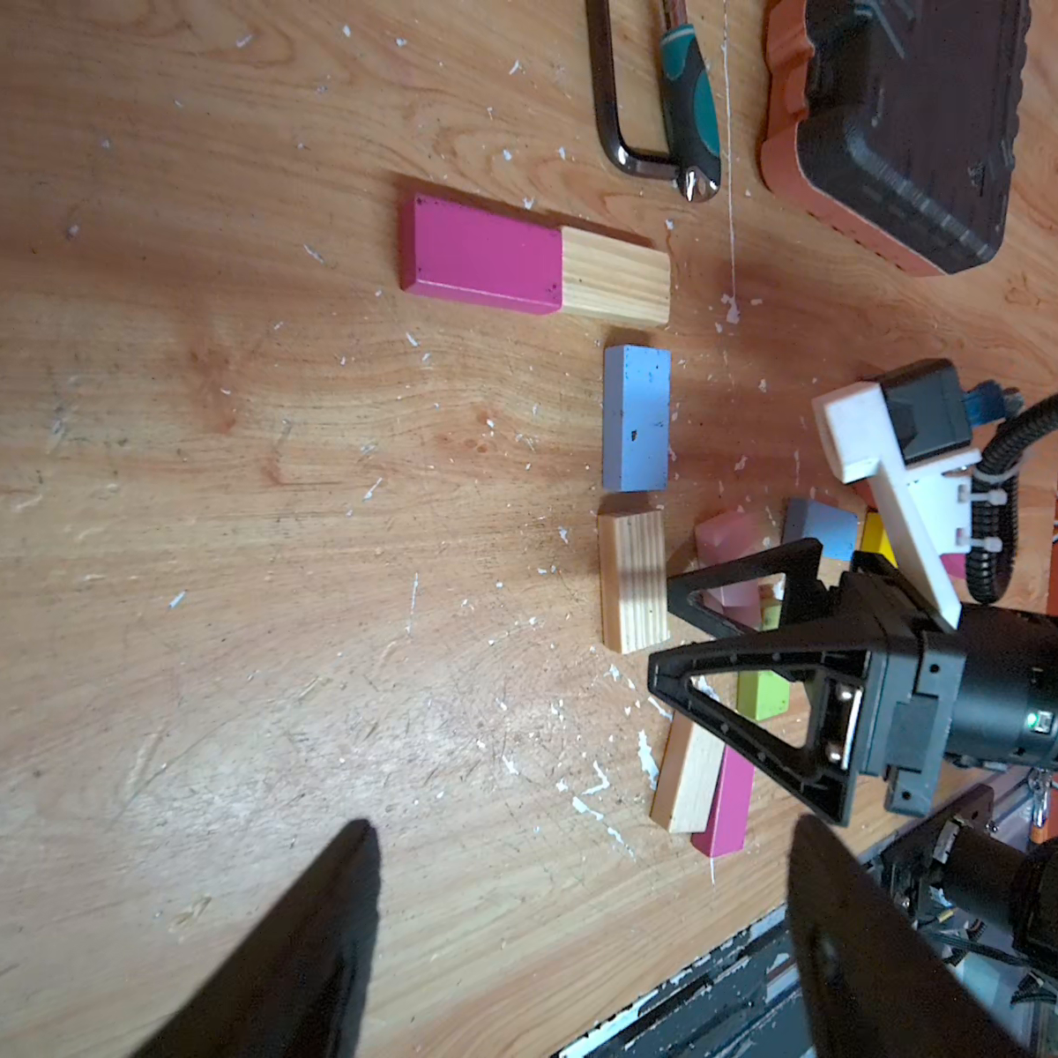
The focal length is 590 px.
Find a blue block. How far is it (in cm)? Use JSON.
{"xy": [634, 418], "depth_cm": 26.2}
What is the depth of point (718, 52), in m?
0.292
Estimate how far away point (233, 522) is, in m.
0.184
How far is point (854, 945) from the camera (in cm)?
7.2
